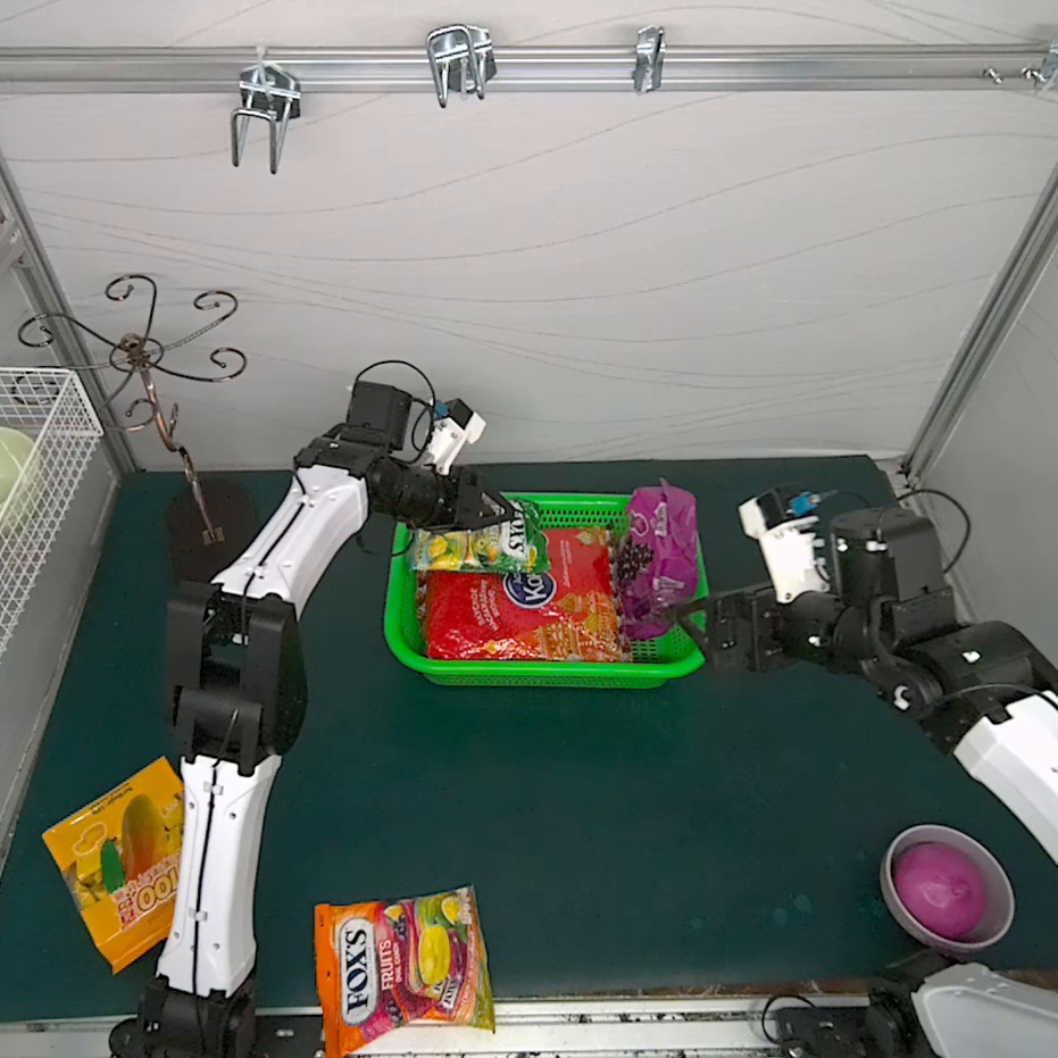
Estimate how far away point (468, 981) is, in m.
0.761
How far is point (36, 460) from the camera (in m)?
0.710
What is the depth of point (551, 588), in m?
0.979
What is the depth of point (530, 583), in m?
0.983
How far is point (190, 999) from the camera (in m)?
0.644
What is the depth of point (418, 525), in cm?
93.2
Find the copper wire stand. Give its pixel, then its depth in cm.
(133, 355), 90.4 cm
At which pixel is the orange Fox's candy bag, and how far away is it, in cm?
(385, 966), 78.1 cm
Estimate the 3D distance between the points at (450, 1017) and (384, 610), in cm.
41.7
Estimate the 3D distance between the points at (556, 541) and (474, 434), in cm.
18.2
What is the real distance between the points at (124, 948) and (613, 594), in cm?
62.3
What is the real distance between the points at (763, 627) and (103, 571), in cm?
86.6
